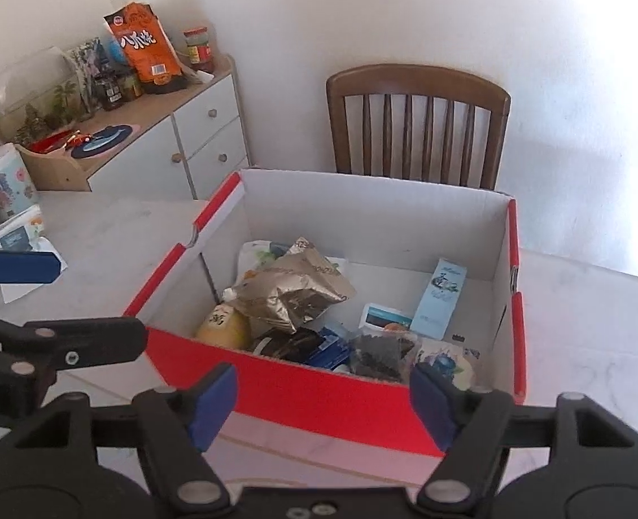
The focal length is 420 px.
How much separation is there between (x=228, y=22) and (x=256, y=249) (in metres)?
0.903

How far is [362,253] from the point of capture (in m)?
0.457

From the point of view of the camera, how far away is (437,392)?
100mm

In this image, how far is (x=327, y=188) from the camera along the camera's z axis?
417 millimetres

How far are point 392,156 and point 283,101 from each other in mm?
347

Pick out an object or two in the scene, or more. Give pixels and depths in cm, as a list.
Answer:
- white sideboard [199,142]: 102.3 cm
- orange snack bag [145,51]: 91.4 cm

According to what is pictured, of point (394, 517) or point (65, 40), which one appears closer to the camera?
point (394, 517)

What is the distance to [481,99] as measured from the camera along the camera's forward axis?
0.895 meters

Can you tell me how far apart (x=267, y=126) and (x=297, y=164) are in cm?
14.9

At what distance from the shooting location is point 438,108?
1.006 metres

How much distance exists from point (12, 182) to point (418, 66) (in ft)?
3.052

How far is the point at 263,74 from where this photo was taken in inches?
43.55

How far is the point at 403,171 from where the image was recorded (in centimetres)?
113.2

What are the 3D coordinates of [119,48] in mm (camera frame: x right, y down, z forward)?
(-552, -585, 963)

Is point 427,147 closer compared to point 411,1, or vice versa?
point 411,1

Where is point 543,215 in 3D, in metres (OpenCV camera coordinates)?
(0.660, -0.134, 1.106)

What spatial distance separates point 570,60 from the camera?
802mm

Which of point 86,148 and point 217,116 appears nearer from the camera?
point 86,148
